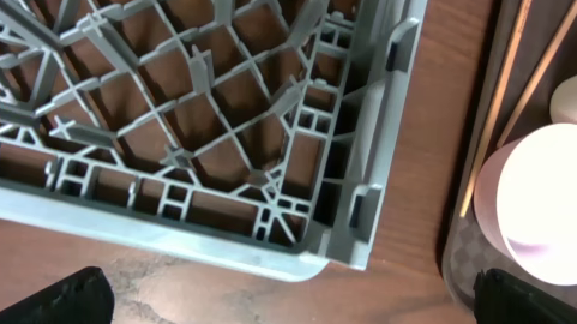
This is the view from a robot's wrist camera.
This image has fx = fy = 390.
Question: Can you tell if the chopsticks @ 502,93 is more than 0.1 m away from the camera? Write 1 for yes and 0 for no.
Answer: 1

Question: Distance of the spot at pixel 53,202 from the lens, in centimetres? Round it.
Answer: about 24 cm

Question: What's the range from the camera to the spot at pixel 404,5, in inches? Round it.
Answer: about 9 in

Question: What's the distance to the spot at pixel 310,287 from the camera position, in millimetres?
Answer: about 302 mm

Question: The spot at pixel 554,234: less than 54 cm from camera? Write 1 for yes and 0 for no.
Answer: 1

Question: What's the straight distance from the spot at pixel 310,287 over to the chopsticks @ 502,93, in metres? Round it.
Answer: about 0.23 m

